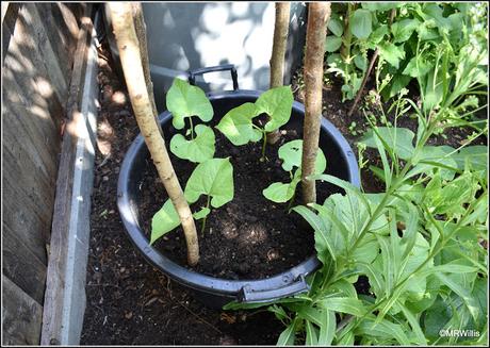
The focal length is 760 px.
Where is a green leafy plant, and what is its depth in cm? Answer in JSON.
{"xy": [191, 109], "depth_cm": 145.2}
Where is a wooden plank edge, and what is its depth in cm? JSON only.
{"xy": [80, 206], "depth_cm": 160.4}
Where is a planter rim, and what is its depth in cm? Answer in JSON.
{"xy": [198, 277], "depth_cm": 135.8}
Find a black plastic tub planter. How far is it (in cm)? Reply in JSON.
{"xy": [209, 283], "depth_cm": 135.3}
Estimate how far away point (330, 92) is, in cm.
187.5
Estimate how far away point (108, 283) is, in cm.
160.4
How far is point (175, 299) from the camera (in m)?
1.576
